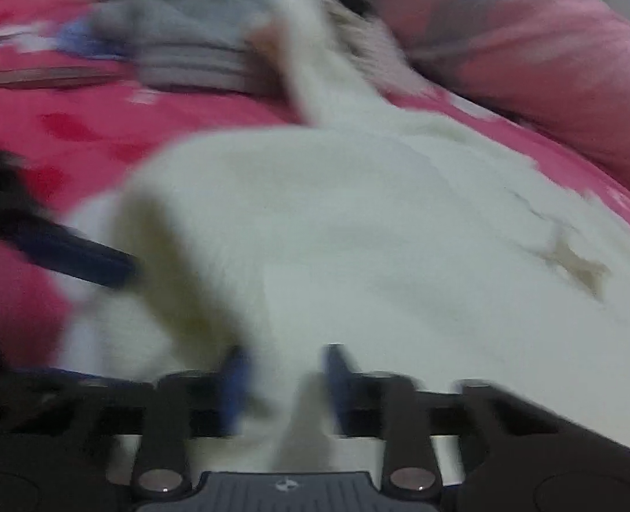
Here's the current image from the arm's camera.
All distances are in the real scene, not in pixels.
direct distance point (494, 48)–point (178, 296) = 756 mm
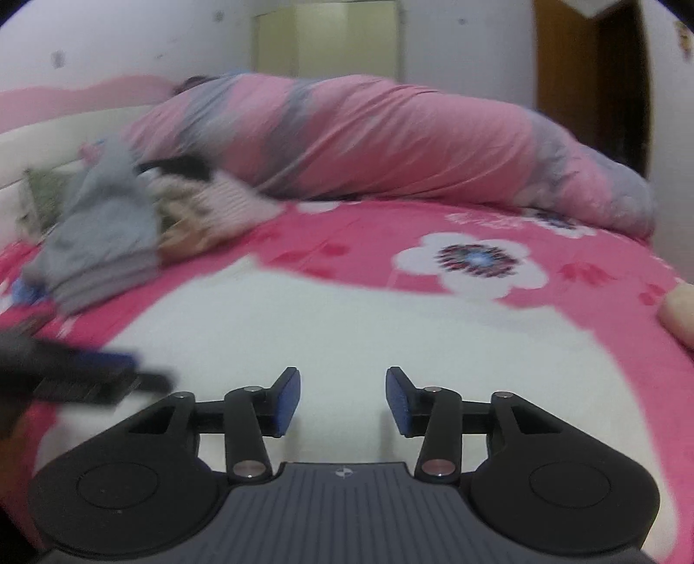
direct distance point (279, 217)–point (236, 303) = 441 mm
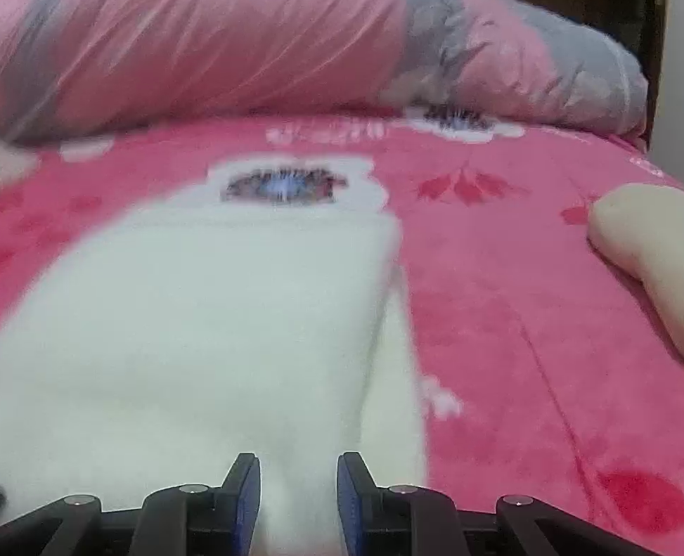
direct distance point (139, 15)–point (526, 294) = 690 mm
